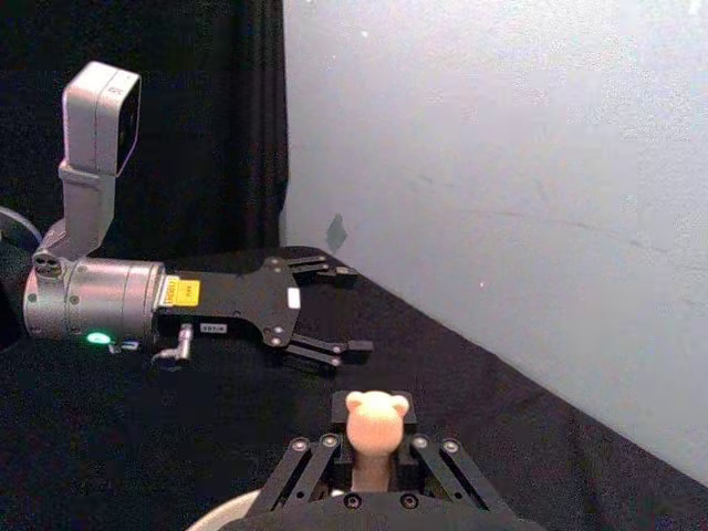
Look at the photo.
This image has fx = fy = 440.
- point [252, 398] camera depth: 42 centimetres
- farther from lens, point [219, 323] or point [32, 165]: point [32, 165]
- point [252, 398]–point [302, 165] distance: 57 centimetres
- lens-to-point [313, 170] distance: 84 centimetres
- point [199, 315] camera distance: 29 centimetres
